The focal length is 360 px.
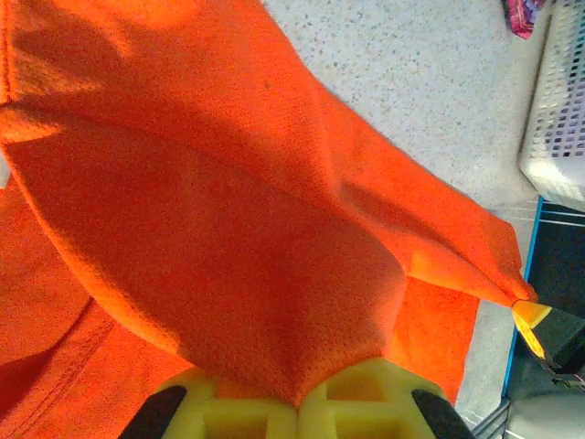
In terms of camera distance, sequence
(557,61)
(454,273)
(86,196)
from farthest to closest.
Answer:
1. (557,61)
2. (454,273)
3. (86,196)

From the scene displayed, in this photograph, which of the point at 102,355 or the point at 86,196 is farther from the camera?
the point at 102,355

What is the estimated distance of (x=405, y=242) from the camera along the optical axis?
26.7cm

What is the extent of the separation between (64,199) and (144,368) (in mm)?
99

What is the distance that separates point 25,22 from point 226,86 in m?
0.072

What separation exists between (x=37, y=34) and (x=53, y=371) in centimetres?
12.7

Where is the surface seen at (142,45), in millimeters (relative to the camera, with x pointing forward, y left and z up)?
(138, 59, 68)

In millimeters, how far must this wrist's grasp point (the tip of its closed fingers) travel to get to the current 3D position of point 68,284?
106

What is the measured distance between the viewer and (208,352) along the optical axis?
0.239ft

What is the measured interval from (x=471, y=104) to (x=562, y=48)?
253mm

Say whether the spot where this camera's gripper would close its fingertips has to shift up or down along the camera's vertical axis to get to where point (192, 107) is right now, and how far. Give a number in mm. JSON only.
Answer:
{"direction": "up", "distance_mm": 81}

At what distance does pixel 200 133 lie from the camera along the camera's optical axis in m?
0.151

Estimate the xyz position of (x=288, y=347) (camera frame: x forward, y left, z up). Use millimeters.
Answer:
(78, 1, -28)

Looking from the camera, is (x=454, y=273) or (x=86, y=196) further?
(x=454, y=273)

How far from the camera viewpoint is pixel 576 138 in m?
0.460

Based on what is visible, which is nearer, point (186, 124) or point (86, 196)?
point (86, 196)

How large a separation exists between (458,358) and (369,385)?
1.478ft

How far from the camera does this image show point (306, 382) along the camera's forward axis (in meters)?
0.065

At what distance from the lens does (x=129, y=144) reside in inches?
5.11

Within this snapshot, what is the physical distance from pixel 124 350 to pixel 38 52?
0.125 metres

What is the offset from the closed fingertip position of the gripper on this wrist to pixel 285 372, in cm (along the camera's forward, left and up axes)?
(-2.5, 0.3, 0.5)

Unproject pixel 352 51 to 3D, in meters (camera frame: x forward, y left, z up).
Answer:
(0.244, -0.041, 0.115)

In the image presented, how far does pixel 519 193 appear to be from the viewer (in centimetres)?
56.0

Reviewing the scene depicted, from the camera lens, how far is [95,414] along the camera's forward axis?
0.504ft

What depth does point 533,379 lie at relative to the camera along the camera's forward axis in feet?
2.222

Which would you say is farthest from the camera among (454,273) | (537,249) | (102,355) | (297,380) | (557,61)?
(537,249)

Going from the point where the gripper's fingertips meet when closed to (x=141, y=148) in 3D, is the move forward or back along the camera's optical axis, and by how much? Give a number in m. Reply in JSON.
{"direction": "forward", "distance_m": 0.038}
